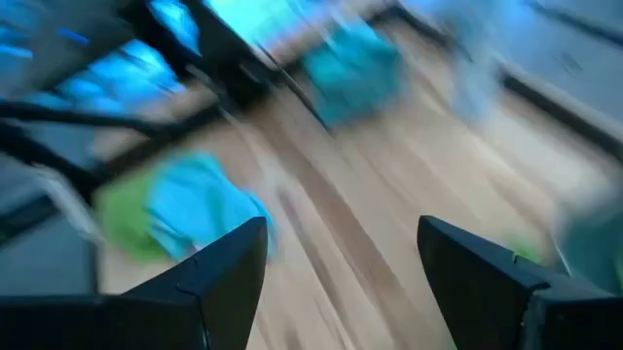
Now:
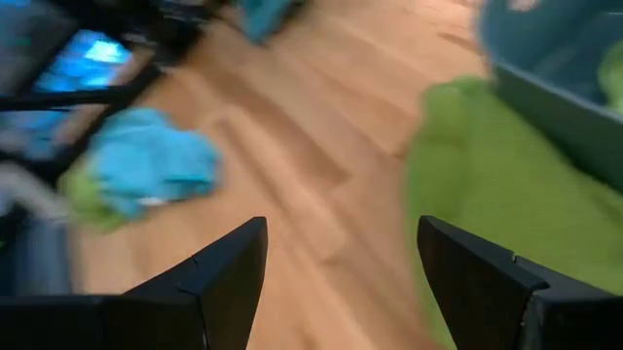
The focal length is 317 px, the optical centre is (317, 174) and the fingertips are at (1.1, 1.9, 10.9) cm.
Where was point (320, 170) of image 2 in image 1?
[372, 266]
